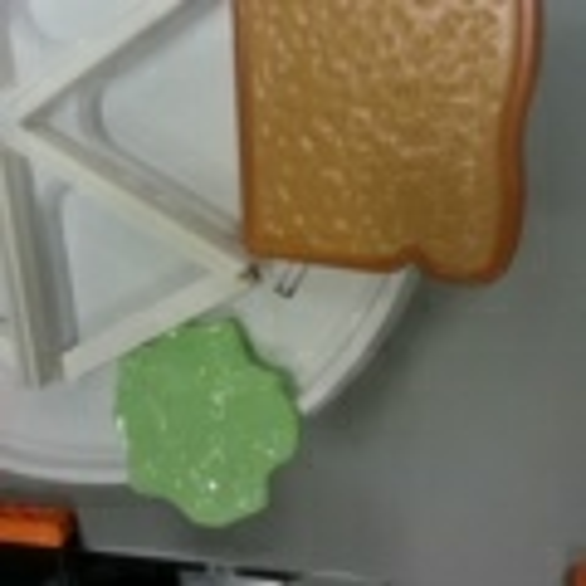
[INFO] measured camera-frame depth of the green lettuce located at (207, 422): 25.9 centimetres
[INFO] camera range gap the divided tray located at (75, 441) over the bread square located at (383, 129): 8.5 centimetres
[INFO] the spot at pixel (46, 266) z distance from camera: 25.3 centimetres
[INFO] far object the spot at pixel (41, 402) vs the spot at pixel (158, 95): the spot at pixel (41, 402)
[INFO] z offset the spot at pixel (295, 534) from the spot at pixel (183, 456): 12.0 centimetres
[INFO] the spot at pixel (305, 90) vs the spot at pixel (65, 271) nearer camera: the spot at pixel (305, 90)
